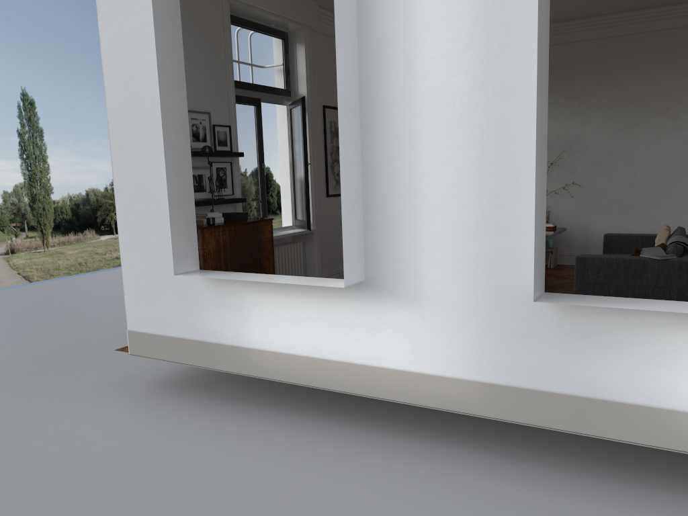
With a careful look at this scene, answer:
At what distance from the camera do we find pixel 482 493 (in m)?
3.83

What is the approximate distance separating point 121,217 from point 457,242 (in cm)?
328

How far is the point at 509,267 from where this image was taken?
382 cm

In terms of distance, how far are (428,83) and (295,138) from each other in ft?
14.9

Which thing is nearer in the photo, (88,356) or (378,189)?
(378,189)

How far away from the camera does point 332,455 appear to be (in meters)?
4.43

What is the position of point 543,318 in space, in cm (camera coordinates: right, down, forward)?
(126, 30, 376)

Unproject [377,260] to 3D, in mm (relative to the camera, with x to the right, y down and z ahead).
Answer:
(244, -77, 4289)

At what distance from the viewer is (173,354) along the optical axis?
18.1ft

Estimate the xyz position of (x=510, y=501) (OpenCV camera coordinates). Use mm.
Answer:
(1039, 1441, 3723)

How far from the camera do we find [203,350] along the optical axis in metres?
5.32

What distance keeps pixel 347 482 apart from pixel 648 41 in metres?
8.50

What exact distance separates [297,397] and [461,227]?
254cm

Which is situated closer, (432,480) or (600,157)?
(432,480)

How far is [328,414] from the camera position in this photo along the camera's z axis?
5.17 metres

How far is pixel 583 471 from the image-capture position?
4.06 meters

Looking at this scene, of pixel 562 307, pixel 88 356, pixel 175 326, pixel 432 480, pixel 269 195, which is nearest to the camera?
pixel 562 307

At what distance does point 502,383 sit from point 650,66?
747 cm

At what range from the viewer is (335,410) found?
525cm

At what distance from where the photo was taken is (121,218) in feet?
18.3

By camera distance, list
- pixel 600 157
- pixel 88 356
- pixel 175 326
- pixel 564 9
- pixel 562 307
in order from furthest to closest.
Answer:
1. pixel 600 157
2. pixel 564 9
3. pixel 88 356
4. pixel 175 326
5. pixel 562 307

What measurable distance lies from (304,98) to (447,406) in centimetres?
488

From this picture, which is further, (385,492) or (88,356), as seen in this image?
(88,356)
